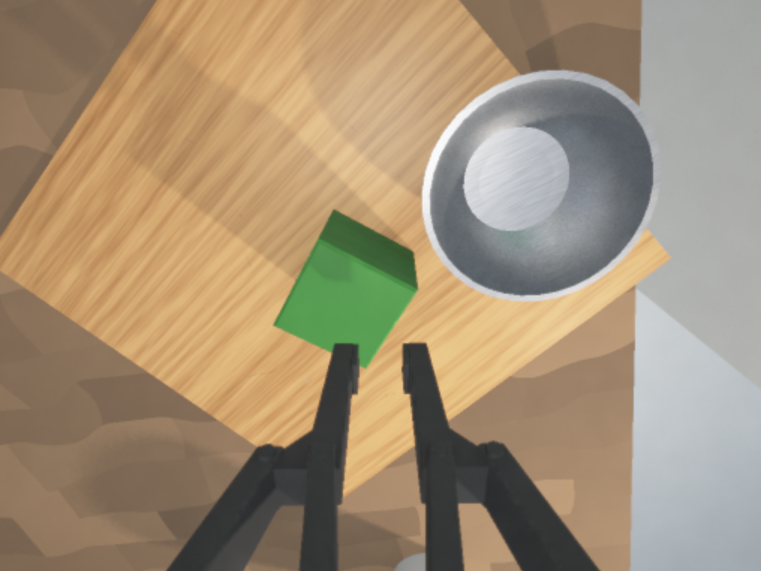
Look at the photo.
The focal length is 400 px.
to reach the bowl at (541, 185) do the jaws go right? yes
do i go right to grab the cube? no
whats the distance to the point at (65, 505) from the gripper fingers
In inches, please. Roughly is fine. 12 inches
